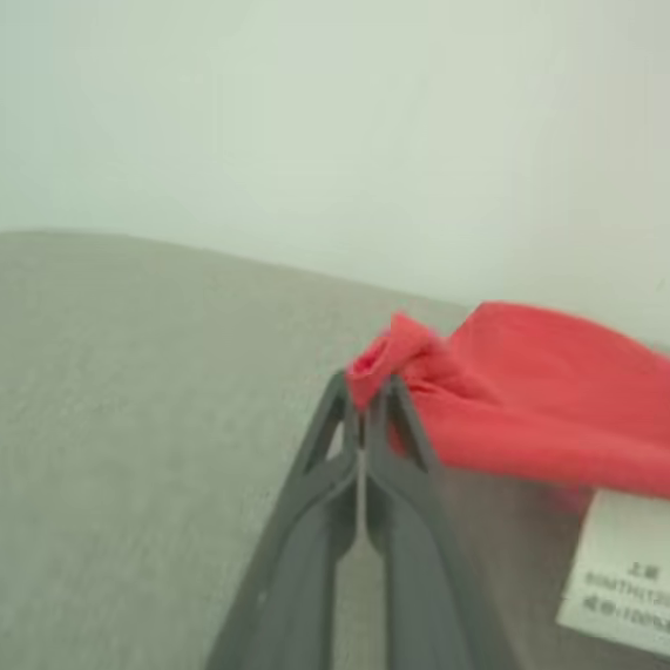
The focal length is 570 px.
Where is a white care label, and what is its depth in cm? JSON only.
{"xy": [652, 543], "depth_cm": 11.4}
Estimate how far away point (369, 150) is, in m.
0.535
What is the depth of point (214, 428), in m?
0.257
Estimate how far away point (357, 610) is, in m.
0.195
